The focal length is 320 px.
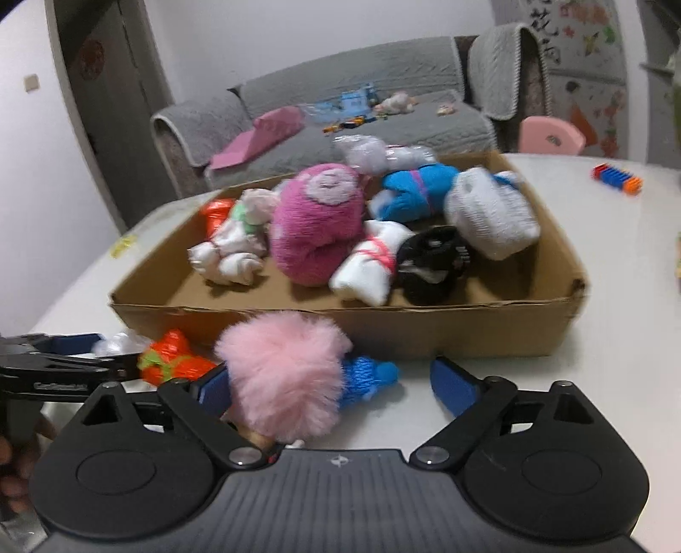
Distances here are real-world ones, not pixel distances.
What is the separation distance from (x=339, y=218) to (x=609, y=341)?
0.610 feet

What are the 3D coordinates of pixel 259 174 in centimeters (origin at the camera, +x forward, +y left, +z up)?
(115.3, 31.2, 45.3)

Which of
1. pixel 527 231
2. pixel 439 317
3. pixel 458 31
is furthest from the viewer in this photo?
pixel 458 31

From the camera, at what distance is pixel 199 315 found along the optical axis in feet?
0.564

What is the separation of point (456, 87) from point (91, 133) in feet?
8.264

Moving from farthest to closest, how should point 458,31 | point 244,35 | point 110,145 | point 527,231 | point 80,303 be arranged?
point 110,145
point 244,35
point 458,31
point 80,303
point 527,231

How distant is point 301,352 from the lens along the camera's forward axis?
0.122 meters

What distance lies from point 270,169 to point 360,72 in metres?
0.716

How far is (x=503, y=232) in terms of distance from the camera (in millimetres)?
149

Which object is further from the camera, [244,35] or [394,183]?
[244,35]

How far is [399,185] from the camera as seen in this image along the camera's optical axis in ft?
0.804

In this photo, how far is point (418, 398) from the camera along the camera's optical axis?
149mm

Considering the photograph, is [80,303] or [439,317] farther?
[80,303]

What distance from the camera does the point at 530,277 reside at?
0.544 feet

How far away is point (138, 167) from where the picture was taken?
72.74 inches

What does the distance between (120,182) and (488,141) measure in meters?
2.469

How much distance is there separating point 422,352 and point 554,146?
712 millimetres

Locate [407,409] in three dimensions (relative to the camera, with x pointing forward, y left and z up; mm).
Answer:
(147, -34, -59)

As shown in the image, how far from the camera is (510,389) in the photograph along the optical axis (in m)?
0.082

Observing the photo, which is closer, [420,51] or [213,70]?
[420,51]

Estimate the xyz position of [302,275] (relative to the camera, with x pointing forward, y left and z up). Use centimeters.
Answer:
(20.8, 2.5, 1.0)

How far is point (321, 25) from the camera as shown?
48.42 inches

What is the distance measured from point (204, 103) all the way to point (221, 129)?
0.551ft
